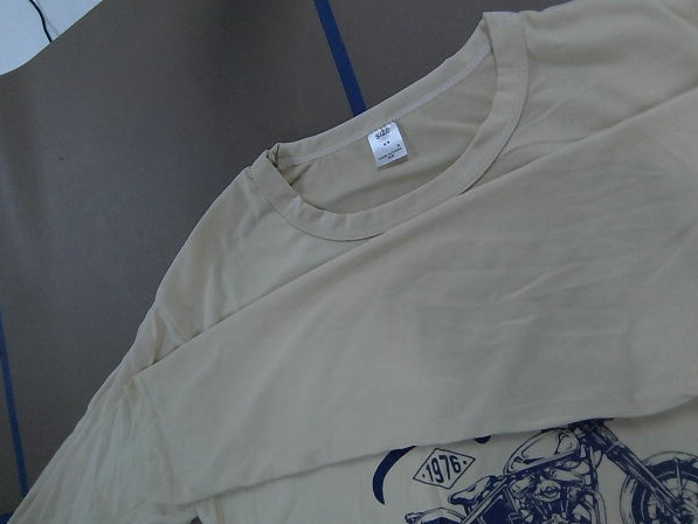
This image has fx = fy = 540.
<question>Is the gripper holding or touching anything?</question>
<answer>No gripper is visible in the photo, so nothing can be seen being held or touched by one.</answer>
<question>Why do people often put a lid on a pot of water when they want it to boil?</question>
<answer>The lid traps heat and steam, so the water boils faster.</answer>
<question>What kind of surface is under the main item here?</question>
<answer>It is a flat, grey-brown surface with blue stripes on it.</answer>
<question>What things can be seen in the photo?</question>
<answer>A cream printed shirt with a neck label, blue stripes, a dark cord, and a white area in a corner.</answer>
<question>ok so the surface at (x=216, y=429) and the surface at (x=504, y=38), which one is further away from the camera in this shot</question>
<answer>It's the surface at (x=216, y=429).</answer>
